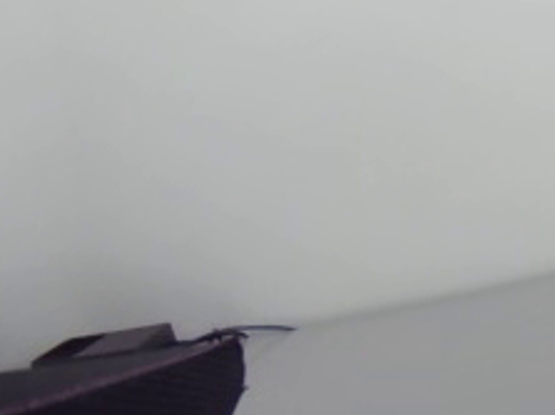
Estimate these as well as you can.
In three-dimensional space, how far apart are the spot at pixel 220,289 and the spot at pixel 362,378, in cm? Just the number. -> 36.2
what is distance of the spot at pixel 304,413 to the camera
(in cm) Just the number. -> 56.4
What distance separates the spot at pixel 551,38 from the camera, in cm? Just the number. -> 67.7
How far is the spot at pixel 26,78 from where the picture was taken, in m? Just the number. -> 0.980
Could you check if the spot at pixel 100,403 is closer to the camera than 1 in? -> No.
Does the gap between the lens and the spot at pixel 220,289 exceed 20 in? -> Yes.
